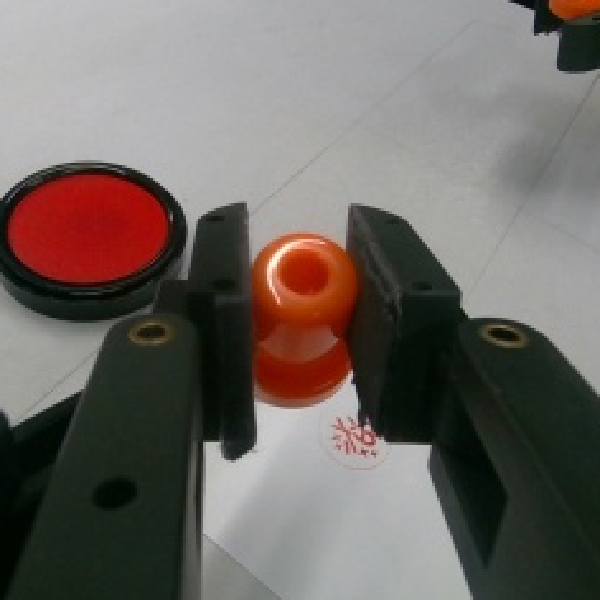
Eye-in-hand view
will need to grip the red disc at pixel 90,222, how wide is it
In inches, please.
2.2 in
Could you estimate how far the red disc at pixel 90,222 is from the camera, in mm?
199 mm
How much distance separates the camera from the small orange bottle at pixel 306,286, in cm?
10.1 cm
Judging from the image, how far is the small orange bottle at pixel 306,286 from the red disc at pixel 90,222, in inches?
4.8 in
